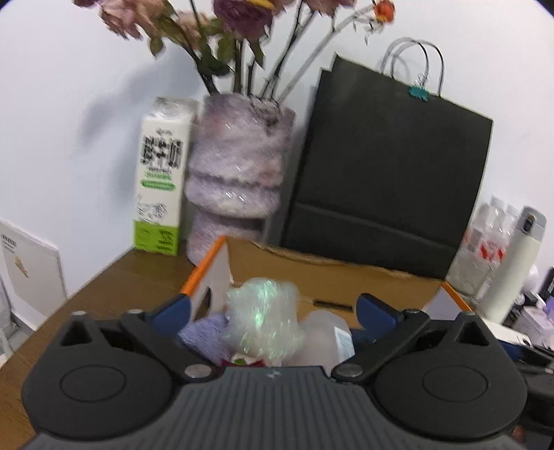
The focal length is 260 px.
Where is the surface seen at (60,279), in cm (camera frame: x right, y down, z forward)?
(-62.6, 14.0, 55.4)

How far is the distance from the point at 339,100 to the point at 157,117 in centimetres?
24.4

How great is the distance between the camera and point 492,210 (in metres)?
0.376

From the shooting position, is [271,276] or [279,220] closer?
[271,276]

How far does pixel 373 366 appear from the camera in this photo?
61 mm

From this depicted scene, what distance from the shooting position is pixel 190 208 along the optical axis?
0.381 m

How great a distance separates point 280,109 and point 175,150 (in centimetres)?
15.2

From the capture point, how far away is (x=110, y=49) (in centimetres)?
35.7

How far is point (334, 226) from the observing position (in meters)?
0.326

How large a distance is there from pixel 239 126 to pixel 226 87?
0.085 metres

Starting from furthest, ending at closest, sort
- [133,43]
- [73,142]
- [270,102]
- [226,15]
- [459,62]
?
1. [73,142]
2. [133,43]
3. [459,62]
4. [270,102]
5. [226,15]

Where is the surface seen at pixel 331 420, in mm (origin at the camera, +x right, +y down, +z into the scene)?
(12, 39, 42)

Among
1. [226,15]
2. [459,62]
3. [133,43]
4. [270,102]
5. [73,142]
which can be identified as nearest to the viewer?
[226,15]

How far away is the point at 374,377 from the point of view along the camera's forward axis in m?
0.059

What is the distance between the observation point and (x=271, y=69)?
360mm

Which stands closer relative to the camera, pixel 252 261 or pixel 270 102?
pixel 270 102

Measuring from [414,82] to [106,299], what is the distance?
1.849 feet

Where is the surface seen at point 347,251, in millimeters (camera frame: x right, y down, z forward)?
(96, 26, 334)

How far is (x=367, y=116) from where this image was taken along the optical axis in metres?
0.287

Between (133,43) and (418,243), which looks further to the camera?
(133,43)

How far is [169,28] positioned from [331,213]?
305mm

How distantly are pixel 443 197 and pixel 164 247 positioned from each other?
1.358 feet

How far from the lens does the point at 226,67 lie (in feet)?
0.877
